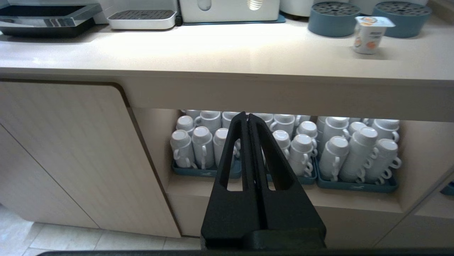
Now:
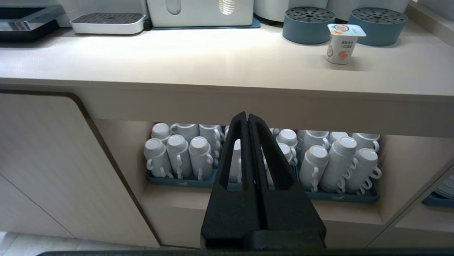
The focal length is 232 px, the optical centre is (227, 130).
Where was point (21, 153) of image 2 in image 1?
[61, 141]
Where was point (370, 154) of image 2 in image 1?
[390, 144]
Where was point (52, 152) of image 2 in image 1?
[90, 141]
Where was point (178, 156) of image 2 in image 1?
[203, 147]
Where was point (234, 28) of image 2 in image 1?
[260, 23]
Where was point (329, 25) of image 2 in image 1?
[357, 18]
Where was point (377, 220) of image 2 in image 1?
[397, 209]
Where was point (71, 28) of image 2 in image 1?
[107, 25]
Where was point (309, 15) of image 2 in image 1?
[335, 9]
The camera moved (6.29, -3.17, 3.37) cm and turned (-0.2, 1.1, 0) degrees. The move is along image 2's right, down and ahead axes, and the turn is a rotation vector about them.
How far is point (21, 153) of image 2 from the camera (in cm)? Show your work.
Match in image 1: (61, 141)
Lens distortion: small
With the camera's turn undone = (61, 141) rotated by (0.2, -1.1, 0) degrees = (54, 140)
Disparity in x = 54 - 21 = 33 px
Pixels from centre = 54 - 227 = -173 px
Depth = (focal length * move right - pixels from centre * move ahead) / disparity = (232 * 6.29 - (-173) * 3.37) / 33 = (1459.28 - (-583.01)) / 33 = 2042.29 / 33 = 61.9 cm
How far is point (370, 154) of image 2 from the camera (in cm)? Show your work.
Match in image 1: (390, 144)
Lens distortion: small
With the camera's turn undone = (390, 144) rotated by (0.2, -1.1, 0) degrees = (383, 143)
Disparity in x = 383 - 370 = 13 px
Pixels from centre = 383 - 227 = 156 px
Depth = (focal length * move right - pixels from centre * move ahead) / disparity = (232 * 6.29 - 156 * 3.37) / 13 = (1459.28 - 525.72) / 13 = 933.56 / 13 = 71.8 cm
